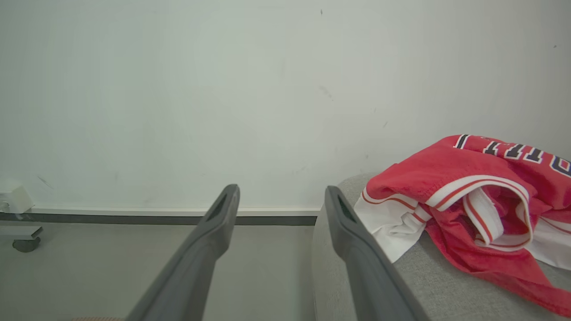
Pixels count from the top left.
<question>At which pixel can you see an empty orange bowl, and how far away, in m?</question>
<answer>can't see any empty orange bowl</answer>
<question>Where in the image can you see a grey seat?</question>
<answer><445, 285></answer>
